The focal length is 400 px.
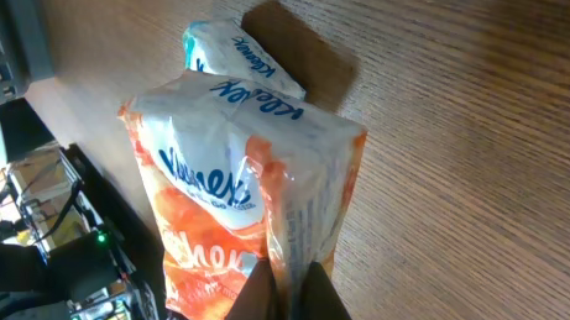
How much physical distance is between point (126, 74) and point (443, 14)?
0.811ft

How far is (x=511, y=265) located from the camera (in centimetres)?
11.9

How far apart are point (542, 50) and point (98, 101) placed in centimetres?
36.8

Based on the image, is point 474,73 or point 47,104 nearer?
point 474,73

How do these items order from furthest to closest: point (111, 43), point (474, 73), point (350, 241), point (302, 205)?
point (111, 43), point (350, 241), point (474, 73), point (302, 205)

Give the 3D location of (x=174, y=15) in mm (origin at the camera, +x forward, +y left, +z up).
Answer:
(209, 58, 77)

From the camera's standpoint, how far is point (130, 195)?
1.365 ft

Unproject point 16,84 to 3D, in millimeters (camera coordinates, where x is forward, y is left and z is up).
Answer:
(430, 291, 82)

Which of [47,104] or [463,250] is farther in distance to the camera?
[47,104]

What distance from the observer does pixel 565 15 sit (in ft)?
0.275

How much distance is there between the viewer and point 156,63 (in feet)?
0.811

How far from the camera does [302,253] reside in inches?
3.24

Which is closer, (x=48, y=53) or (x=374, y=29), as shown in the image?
(x=374, y=29)

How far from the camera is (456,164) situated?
119mm

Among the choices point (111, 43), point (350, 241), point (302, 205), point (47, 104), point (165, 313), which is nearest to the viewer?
point (302, 205)

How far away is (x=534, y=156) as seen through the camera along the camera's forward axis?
0.331 feet

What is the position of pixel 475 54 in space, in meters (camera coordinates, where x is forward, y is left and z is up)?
(0.102, -0.049, 0.027)

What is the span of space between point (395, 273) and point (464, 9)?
0.334 ft

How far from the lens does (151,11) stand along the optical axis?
0.226 meters

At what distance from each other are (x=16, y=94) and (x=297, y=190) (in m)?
0.475

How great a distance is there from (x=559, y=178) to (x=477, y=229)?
0.100 ft

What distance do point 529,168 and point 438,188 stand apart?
2.9cm

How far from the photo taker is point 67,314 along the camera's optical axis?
0.418m
